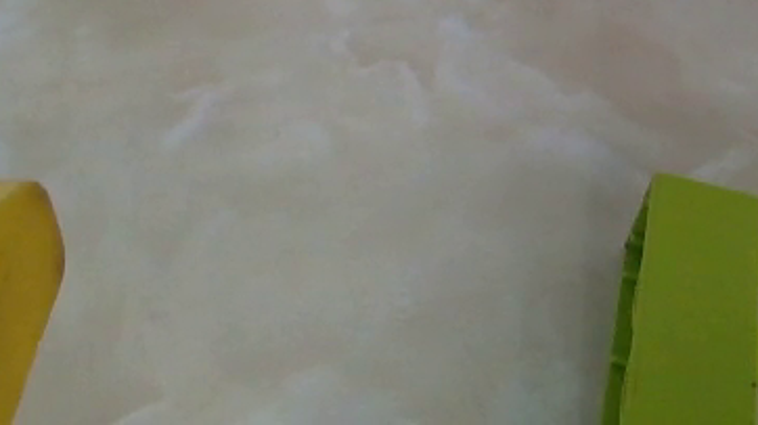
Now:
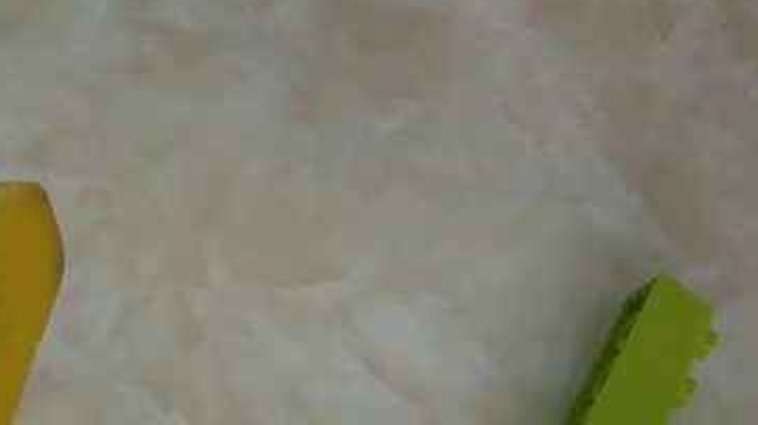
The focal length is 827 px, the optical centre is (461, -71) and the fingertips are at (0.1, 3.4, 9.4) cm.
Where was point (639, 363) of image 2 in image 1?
[675, 335]
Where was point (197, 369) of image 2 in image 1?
out of view
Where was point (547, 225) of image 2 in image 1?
[466, 184]
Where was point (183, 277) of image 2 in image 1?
out of view
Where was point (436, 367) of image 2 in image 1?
out of view
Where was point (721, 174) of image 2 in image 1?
[695, 23]
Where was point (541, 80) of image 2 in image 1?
out of view
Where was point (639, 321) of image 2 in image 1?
[646, 265]
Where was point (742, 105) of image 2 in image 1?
out of view
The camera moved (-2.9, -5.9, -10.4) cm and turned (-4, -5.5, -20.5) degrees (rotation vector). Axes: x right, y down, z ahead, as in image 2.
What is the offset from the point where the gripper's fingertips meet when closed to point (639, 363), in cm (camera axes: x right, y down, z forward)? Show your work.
Match in image 1: (675, 335)
Lens distortion: small, but the shift is too small to rely on once the turn is undone
Estimated depth: about 23.2 cm
Right of the camera: about 5.1 cm
Down from the camera: about 12.3 cm
From the fingertips = (right, down, depth) - fingertips = (5.1, 12.3, 23.2) - (0.1, 3.4, 9.4) = (5.0, 8.9, 13.8) cm
Between the fingers? no
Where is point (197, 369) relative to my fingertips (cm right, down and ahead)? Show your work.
Match in image 1: out of view, so can't triangulate
Estimated depth: about 23.9 cm
Right of the camera: about -7.7 cm
Down from the camera: about 12.9 cm
From the fingertips = (right, down, depth) - fingertips = (-7.7, 12.9, 23.9) - (0.1, 3.4, 9.4) = (-7.8, 9.5, 14.5) cm
Between the fingers? no
